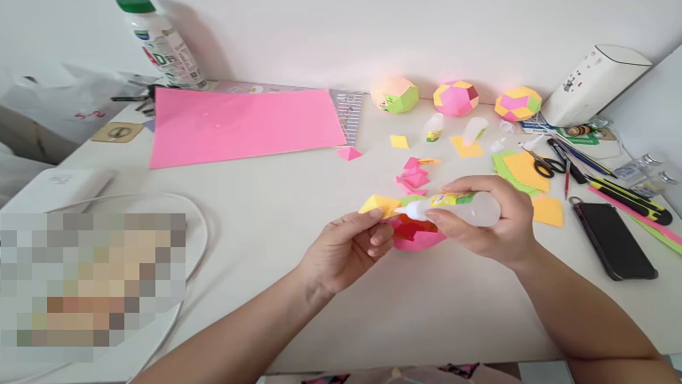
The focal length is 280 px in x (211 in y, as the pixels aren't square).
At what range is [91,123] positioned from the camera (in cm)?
71.8

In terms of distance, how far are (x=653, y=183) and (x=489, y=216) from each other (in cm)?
50.1

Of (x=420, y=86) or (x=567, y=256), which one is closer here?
(x=567, y=256)

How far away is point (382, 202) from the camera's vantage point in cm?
29.9

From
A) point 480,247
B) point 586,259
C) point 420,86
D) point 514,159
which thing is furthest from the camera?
point 420,86

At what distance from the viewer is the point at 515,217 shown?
0.195 metres

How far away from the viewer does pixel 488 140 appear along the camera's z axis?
0.505 m

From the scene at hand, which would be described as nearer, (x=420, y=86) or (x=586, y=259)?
(x=586, y=259)

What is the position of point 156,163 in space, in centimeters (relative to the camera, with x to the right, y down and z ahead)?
(-28.0, -6.6, 52.8)

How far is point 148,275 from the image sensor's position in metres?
0.441

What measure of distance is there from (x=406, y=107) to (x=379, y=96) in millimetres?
60

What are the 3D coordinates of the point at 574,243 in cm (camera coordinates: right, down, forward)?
(35.3, 11.0, 38.3)

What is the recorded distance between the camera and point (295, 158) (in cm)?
51.0

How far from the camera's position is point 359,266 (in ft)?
1.043

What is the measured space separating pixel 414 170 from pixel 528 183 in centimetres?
20.8

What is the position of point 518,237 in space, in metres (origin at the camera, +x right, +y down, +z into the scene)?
(0.136, 0.049, 0.204)

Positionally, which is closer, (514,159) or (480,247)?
(480,247)

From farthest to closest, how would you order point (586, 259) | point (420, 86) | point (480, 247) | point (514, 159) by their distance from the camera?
point (420, 86)
point (514, 159)
point (586, 259)
point (480, 247)

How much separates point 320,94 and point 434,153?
0.301 meters

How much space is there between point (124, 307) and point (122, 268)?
59mm

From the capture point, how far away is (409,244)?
1.131ft

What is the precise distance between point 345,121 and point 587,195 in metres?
0.482

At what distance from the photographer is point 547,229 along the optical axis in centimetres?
40.1
